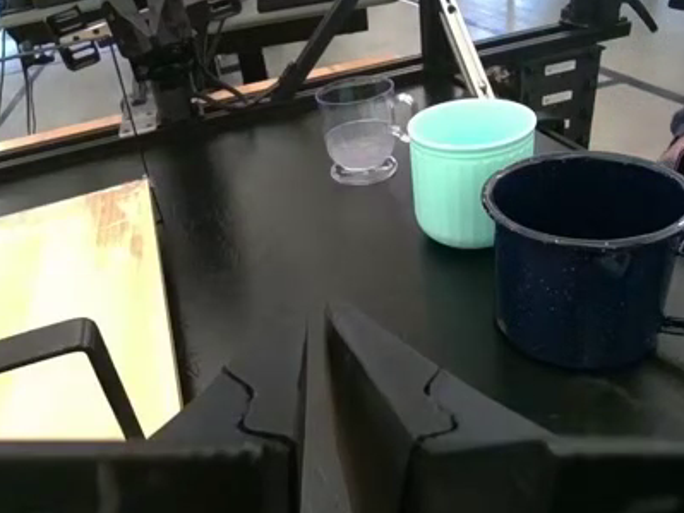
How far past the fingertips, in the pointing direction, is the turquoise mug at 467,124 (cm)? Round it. Roughly 33 cm.
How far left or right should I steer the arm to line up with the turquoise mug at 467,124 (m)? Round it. Around 0.14 m right.
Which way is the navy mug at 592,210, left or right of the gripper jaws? Right for the navy mug at 592,210.
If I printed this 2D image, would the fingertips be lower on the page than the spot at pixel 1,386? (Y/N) N.
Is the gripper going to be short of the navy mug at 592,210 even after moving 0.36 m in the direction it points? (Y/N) N
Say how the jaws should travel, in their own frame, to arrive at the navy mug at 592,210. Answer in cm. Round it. Move 19 cm right, 5 cm down and 23 cm forward.
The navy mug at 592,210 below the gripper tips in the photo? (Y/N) N.
